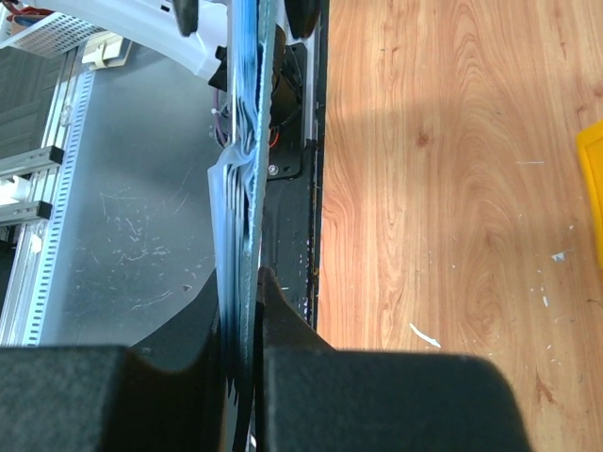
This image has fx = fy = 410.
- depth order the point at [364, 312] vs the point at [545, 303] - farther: The point at [364, 312]
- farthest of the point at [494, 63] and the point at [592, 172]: The point at [494, 63]
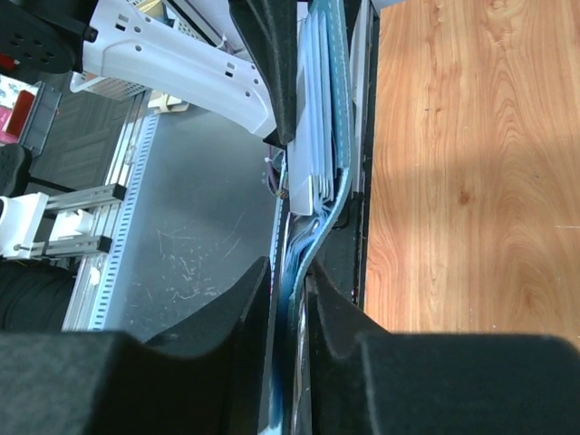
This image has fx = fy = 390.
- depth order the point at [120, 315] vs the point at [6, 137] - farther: The point at [6, 137]
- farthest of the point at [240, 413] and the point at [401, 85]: The point at [401, 85]
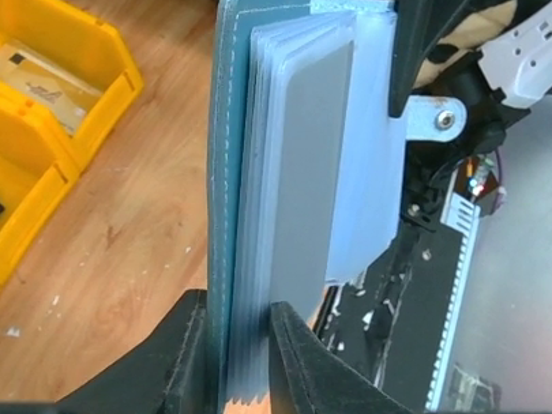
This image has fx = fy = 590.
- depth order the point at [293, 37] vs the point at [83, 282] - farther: The point at [83, 282]
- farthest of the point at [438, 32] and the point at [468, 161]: The point at [468, 161]
